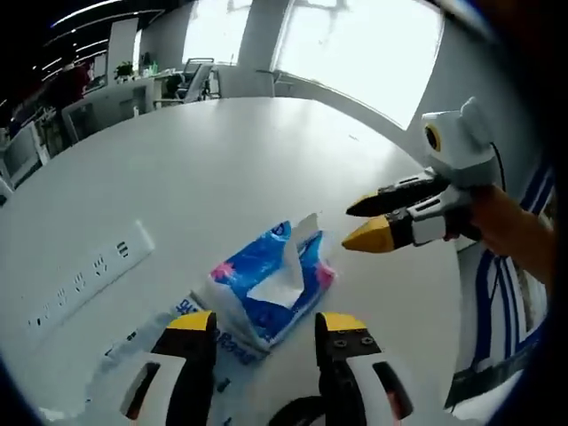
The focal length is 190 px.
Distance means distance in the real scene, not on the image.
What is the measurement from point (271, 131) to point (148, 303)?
19.46 inches

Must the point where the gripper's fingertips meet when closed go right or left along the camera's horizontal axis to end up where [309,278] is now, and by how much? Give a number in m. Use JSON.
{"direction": "right", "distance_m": 0.040}

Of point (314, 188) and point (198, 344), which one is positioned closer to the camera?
point (198, 344)

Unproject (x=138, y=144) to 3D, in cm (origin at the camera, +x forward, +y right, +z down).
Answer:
(36.6, -36.5, -20.9)

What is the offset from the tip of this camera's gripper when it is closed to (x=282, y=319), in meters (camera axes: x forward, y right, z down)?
(0.057, 0.009, 0.051)

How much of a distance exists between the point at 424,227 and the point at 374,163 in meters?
0.471

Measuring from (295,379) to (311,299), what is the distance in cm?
9.8

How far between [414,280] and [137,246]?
0.447 metres

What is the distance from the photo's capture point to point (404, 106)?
123.1cm

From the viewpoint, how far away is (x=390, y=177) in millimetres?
475

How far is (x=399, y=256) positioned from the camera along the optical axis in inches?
11.37

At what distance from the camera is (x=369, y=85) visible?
137.8 centimetres

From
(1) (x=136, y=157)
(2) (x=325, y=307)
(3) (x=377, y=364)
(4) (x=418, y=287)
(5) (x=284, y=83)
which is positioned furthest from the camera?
(5) (x=284, y=83)

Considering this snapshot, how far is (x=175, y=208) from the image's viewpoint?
0.265m

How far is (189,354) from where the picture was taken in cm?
5.9

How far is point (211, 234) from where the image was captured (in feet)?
0.817

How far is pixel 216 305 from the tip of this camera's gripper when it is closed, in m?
0.088

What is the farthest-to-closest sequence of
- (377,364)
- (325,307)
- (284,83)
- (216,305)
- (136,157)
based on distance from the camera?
1. (284,83)
2. (136,157)
3. (325,307)
4. (216,305)
5. (377,364)

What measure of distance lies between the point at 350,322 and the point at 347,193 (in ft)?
1.063

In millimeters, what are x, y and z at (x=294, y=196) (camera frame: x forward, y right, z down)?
(328, 30, -47)

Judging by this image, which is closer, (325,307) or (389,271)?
(325,307)

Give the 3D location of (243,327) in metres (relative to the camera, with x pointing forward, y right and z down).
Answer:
(0.167, -0.034, 0.105)

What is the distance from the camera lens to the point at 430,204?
4.65 inches

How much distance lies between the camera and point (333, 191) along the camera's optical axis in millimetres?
362

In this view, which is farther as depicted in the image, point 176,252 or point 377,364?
point 176,252

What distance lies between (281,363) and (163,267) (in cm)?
18.1

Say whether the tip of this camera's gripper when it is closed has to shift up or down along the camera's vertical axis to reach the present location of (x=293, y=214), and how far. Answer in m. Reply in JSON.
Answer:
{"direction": "up", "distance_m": 0.065}
